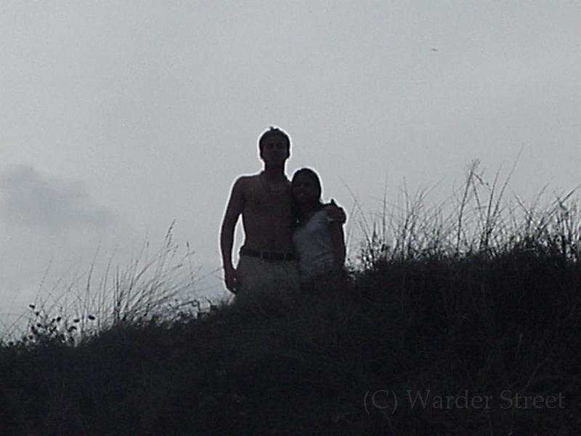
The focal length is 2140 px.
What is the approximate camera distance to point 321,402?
43.6 ft

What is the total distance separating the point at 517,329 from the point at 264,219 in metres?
4.49

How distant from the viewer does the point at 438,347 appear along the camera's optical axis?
13.9m

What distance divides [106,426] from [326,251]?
4.00m

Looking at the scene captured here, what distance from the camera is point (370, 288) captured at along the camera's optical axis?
15.4 metres

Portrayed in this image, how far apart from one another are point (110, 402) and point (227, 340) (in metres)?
1.27

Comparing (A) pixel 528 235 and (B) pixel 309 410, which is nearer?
(B) pixel 309 410

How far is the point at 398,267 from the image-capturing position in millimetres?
15555

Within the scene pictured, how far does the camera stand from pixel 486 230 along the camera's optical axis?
15984mm

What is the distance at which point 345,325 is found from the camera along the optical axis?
14242mm

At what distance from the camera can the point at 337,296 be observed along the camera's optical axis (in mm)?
15406

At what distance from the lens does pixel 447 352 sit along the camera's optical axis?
13.7 m

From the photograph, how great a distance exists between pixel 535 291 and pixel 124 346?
3.13 m

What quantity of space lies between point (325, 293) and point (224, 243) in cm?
280

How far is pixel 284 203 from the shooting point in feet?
59.7

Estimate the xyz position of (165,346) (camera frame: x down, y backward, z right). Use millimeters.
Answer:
(935, -15547, -909)

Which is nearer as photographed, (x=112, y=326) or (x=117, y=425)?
(x=117, y=425)

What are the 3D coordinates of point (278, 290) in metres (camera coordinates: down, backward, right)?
(0.56, -16.75, -0.09)

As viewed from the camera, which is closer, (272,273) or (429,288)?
(429,288)

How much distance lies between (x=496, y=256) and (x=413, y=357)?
170 centimetres

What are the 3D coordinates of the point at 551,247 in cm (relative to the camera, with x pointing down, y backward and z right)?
(21, -1516, 185)
